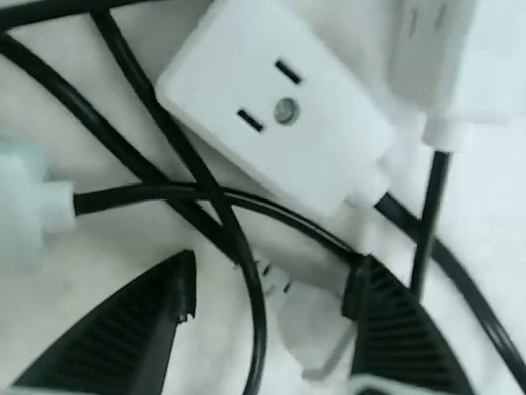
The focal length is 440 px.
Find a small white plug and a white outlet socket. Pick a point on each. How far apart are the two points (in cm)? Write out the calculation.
Small white plug: at (310, 325), depth ≈ 12.4 cm
White outlet socket: at (278, 107), depth ≈ 9.2 cm
Gap across the image ≈ 5.6 cm
Depth gap = 12.4 - 9.2 = 3.2 cm
Total distance = √(gap across the image² + depth gap²) = √(5.6² + 3.2²) = 6.4 cm
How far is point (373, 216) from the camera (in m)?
0.120
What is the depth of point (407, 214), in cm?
11.1
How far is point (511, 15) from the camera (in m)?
0.081
